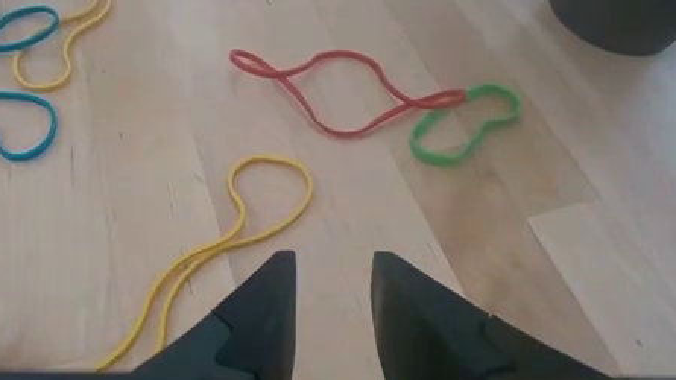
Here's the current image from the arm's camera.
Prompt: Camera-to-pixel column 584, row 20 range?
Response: about 0.327 m

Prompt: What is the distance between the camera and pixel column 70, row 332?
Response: about 0.178 m

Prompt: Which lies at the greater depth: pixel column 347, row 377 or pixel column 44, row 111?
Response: pixel column 44, row 111

